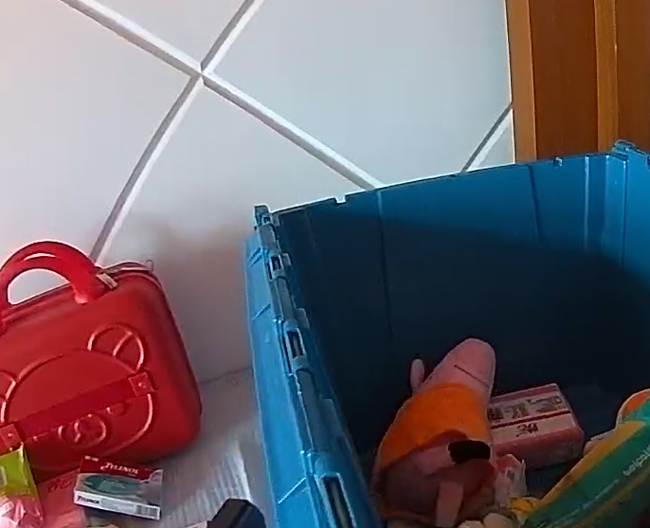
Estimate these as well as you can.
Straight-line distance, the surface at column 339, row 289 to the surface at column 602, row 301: 12.1 in.
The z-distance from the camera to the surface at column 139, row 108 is 28.6 in.
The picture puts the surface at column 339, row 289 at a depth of 22.8 in.
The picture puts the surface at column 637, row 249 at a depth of 21.6 in.
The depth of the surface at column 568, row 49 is 29.3 in.
